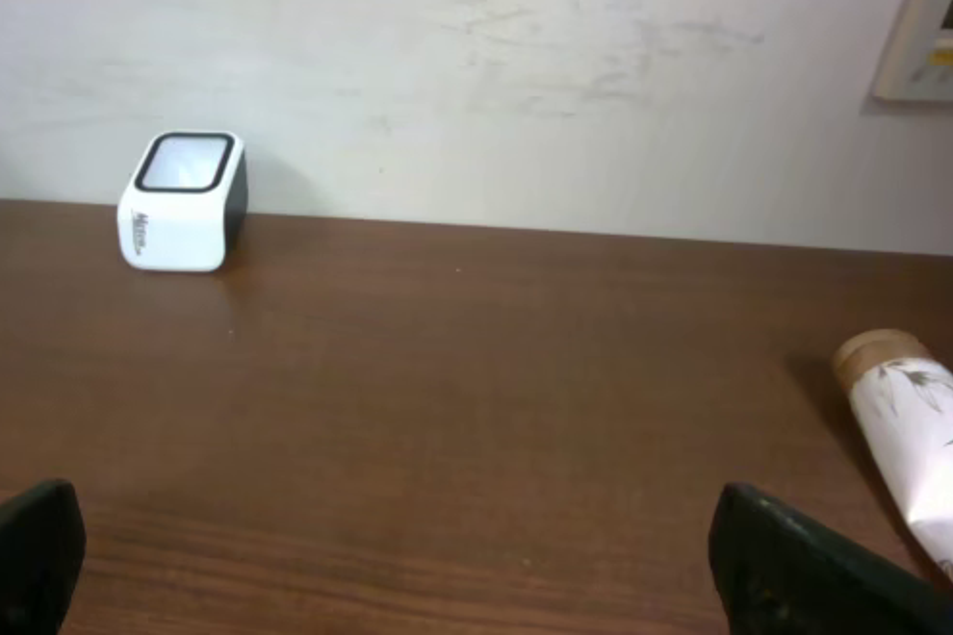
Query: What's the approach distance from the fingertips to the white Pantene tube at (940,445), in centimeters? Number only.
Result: 17.8
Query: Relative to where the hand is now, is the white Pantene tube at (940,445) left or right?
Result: right
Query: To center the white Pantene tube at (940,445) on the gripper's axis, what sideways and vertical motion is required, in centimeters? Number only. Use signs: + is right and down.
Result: 27.3, 12.9
